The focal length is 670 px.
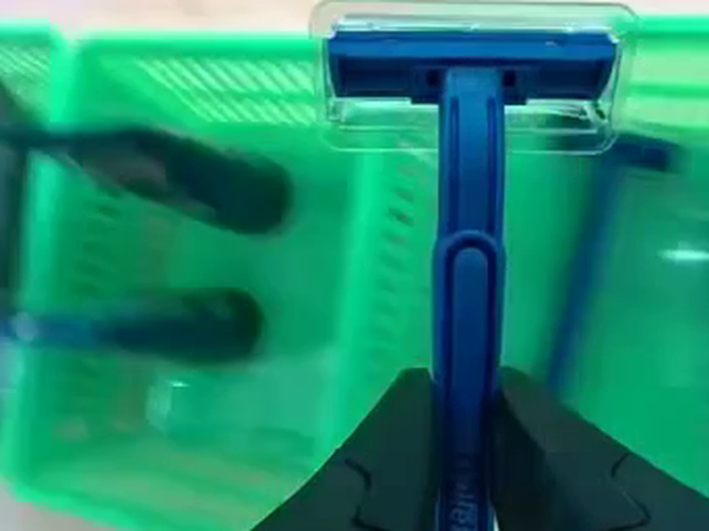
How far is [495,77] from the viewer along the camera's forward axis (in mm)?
95

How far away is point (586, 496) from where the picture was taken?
0.208 feet

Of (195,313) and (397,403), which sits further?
(195,313)

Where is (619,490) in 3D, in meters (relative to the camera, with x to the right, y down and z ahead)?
(0.026, 0.022, 0.064)

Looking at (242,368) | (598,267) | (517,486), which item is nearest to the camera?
(517,486)

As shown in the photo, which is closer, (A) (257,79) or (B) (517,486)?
(B) (517,486)

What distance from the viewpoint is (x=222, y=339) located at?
238mm

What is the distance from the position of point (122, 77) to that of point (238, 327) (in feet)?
0.314

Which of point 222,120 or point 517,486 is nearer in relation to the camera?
point 517,486

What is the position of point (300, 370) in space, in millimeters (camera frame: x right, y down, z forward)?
(-19, 39, 250)

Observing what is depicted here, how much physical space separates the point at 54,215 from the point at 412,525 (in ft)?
0.659

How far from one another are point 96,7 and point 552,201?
21.2cm

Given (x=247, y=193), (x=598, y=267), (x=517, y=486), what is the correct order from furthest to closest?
(x=247, y=193), (x=598, y=267), (x=517, y=486)

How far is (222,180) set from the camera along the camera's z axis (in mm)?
223

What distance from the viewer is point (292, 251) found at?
25.5 centimetres

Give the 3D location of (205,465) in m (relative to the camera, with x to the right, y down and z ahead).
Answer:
(-0.050, 0.069, 0.233)

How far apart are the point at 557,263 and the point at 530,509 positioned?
15.4 centimetres

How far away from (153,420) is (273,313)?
0.065m

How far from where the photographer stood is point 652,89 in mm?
196

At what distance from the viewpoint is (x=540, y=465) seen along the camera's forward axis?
7.3cm

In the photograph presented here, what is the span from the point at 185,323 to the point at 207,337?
0.41 inches

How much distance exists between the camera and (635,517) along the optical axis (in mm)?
59

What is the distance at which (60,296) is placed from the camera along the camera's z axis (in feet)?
0.766
